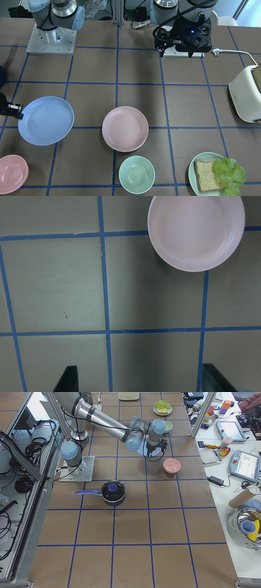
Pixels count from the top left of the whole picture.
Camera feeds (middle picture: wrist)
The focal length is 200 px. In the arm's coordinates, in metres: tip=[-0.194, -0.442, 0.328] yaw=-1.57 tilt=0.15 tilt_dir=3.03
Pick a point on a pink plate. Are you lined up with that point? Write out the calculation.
Pink plate: at (196, 228)
Spot straight below the gripper: (130, 284)
Offset right in the picture: about 0.145 m
Offset up in the picture: about 0.128 m
Picture right, in the arm's axes = (cos(yaw), sin(yaw)) = (cos(-1.57), sin(-1.57)) = (0.001, -1.000)
Picture up, in the arm's axes = (-sin(yaw), cos(yaw)) = (1.000, 0.001)
Move = offset right * picture right + offset up * picture up = 0.145 * (0.001, -1.000) + 0.128 * (1.000, 0.001) = (0.128, -0.145) m
New position = tip + move = (-0.194, -0.442) + (0.128, -0.145) = (-0.066, -0.587) m
Distance to move = sqrt(0.128^2 + (-0.145)^2) = 0.193 m
Lined up (within 0.02 m)? 0.193 >= 0.02, so no
